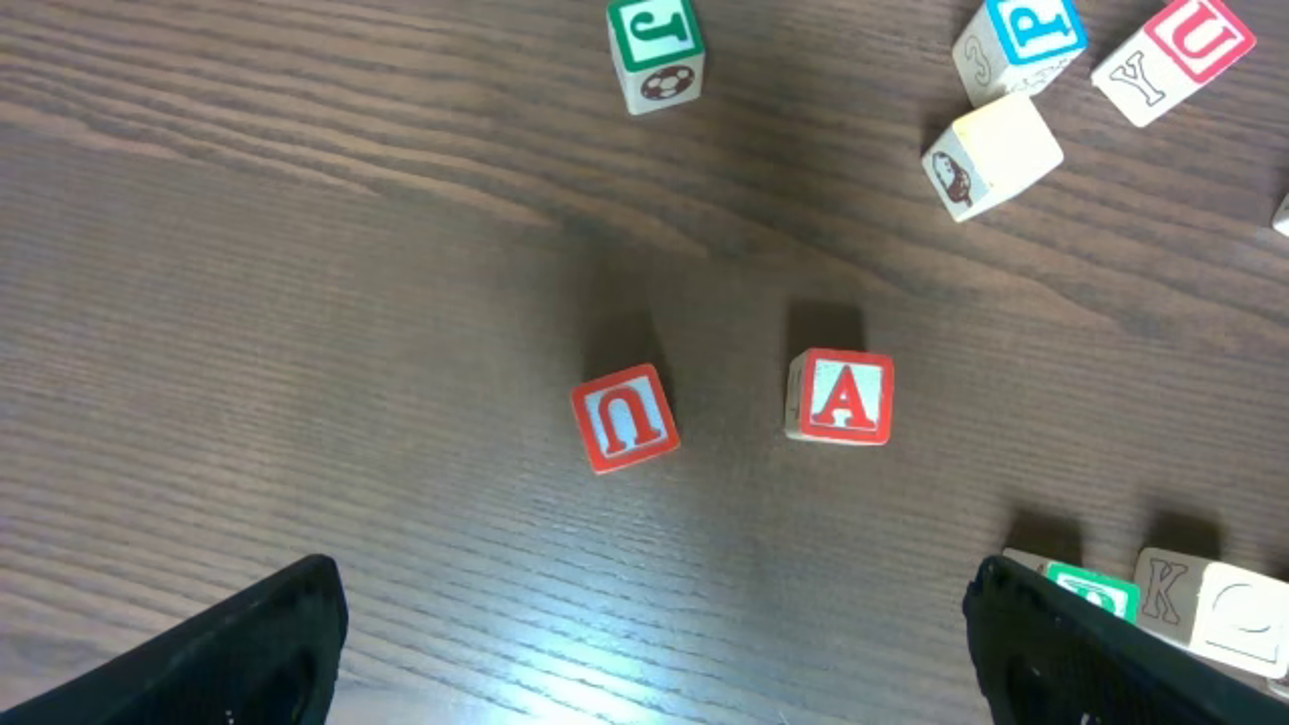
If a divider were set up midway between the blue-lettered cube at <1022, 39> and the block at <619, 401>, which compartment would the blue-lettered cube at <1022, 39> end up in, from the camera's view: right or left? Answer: right
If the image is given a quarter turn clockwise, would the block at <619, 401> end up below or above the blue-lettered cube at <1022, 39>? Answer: above
